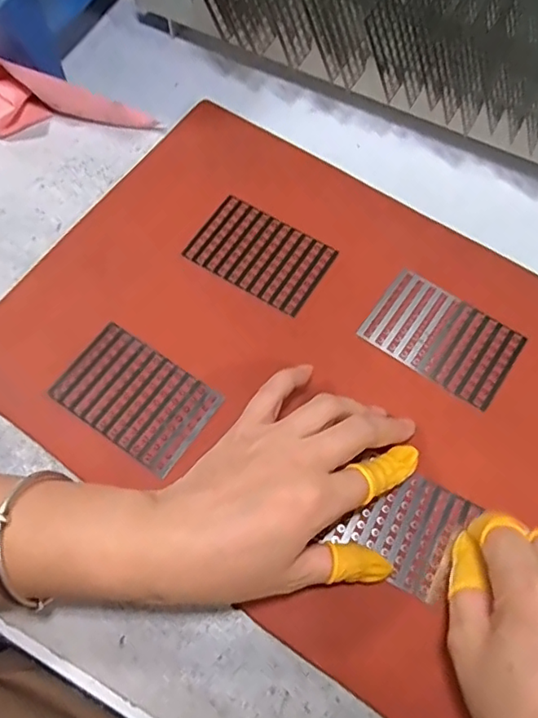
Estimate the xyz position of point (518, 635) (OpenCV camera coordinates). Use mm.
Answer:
(94, 104, 214)

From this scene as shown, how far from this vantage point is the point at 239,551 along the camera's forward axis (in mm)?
241

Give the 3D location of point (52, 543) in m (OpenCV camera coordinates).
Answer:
(-0.092, 0.079, 0.242)

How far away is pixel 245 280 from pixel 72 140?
177mm

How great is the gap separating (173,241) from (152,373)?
0.092 m

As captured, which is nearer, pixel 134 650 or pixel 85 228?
pixel 134 650

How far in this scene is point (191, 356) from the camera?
35.3 cm

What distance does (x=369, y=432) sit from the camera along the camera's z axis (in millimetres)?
279

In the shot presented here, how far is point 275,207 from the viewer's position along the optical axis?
0.378 meters

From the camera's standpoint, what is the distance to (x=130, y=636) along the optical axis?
28.0 cm

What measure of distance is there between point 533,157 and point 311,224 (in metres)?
0.146

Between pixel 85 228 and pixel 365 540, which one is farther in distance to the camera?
pixel 85 228

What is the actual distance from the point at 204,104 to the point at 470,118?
189 mm

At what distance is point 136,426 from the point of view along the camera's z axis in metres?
0.315

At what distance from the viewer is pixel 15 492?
0.832ft

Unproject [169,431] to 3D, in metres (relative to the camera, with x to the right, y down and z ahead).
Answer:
(-0.055, 0.040, 0.314)

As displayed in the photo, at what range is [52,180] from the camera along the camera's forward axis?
396 mm

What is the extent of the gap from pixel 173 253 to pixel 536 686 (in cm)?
28.9

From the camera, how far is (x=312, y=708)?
268 millimetres

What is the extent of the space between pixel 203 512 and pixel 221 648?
81mm

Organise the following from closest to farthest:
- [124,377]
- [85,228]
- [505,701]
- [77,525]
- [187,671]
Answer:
[505,701] < [77,525] < [187,671] < [124,377] < [85,228]

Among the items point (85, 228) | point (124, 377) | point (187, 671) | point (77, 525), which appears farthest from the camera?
point (85, 228)

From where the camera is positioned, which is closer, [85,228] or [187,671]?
[187,671]
